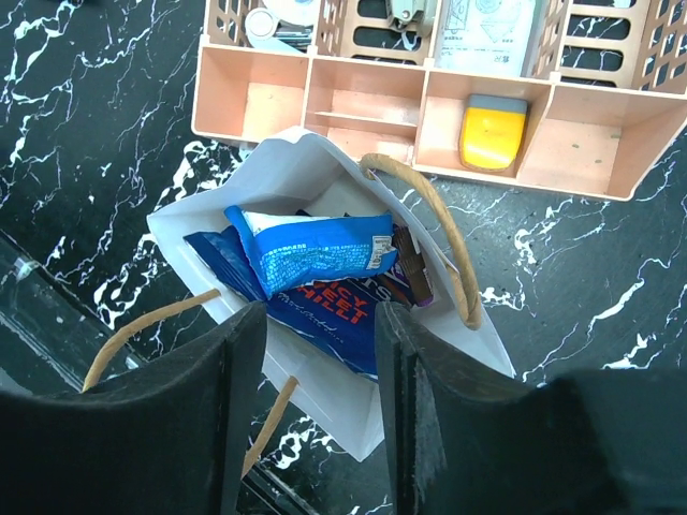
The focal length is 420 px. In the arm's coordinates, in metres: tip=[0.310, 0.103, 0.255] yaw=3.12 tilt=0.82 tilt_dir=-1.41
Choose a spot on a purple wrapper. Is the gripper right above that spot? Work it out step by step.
Purple wrapper: pixel (413, 273)
Where the gripper would land: (362, 274)
Gap right in the image ≈ 0.031 m
Gap up in the image ≈ -0.001 m
Image right, in the arm's axes = (cos(yaw), sin(yaw)) = (cos(3.12), sin(3.12)) = (-1.000, 0.022)
Image up, in the arm's axes = (-sin(yaw), cos(yaw)) = (-0.022, -1.000)
Move = gap right × image right + gap up × image up = 0.031 × (-1.000, 0.022) + (-0.001) × (-0.022, -1.000) = (-0.031, 0.002) m
New position = tip + move = (0.310, 0.103) + (-0.031, 0.002) = (0.279, 0.105) m
Length of the move = √((-0.031)² + 0.002²) = 0.031 m
Lined up (within 0.02 m)? 0.031 ≥ 0.02, so no
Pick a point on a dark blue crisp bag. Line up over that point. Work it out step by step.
Dark blue crisp bag: pixel (334, 311)
Where the gripper would land: (362, 274)
Gap right in the image ≈ -0.017 m
Gap up in the image ≈ -0.022 m
Image right, in the arm's axes = (cos(yaw), sin(yaw)) = (cos(3.12), sin(3.12)) = (-1.000, 0.022)
Image up, in the arm's axes = (-sin(yaw), cos(yaw)) = (-0.022, -1.000)
Move = gap right × image right + gap up × image up = -0.017 × (-1.000, 0.022) + (-0.022) × (-0.022, -1.000) = (0.017, 0.022) m
New position = tip + move = (0.310, 0.103) + (0.017, 0.022) = (0.327, 0.125) m
Length of the move = √(0.017² + 0.022²) = 0.028 m
Already lined up (within 0.02 m)? 0.028 ≥ 0.02, so no
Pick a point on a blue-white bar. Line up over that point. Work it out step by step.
Blue-white bar: pixel (311, 249)
Where the gripper would land: (362, 274)
Gap right in the image ≈ -0.025 m
Gap up in the image ≈ 0.017 m
Image right, in the arm's axes = (cos(yaw), sin(yaw)) = (cos(3.12), sin(3.12)) = (-1.000, 0.022)
Image up, in the arm's axes = (-sin(yaw), cos(yaw)) = (-0.022, -1.000)
Move = gap right × image right + gap up × image up = -0.025 × (-1.000, 0.022) + 0.017 × (-0.022, -1.000) = (0.025, -0.018) m
New position = tip + move = (0.310, 0.103) + (0.025, -0.018) = (0.335, 0.085) m
Length of the move = √(0.025² + (-0.018)²) = 0.031 m
Already lined up (within 0.02 m)? 0.031 ≥ 0.02, so no
